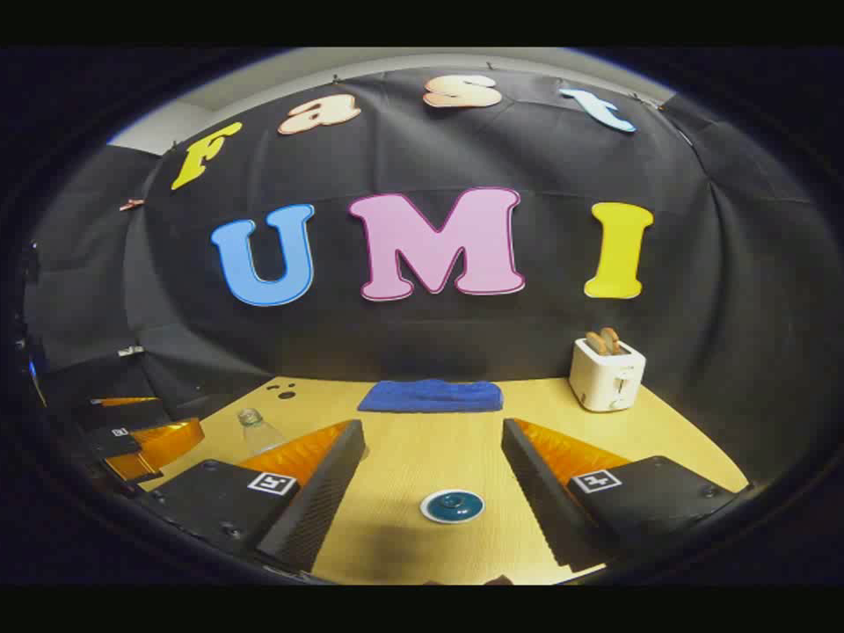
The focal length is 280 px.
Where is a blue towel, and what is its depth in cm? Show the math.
Location: (424, 396)
Opposite edges: (366, 396), (502, 396)
Size in pixels = 502 - 366 = 136 px
True size: about 37.3 cm
Distance = focal length * true size / size in pixels = 280 * 37.3 / 136 = 76.8 cm
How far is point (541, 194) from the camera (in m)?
0.545
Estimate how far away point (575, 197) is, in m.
0.534
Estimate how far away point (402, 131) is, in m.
0.520
